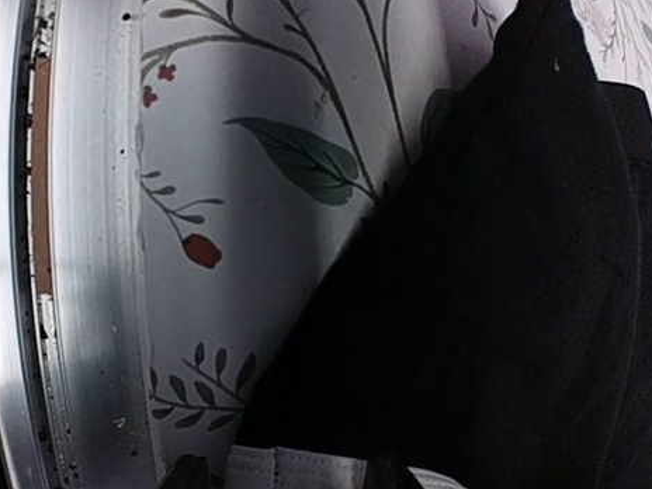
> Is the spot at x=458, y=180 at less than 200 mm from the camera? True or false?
True
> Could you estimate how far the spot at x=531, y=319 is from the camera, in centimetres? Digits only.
11.1
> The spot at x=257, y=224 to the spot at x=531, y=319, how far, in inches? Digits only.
2.8
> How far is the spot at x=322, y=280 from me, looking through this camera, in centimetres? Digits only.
11.0
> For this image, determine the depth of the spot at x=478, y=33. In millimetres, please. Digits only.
141
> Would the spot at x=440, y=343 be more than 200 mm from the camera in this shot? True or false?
False
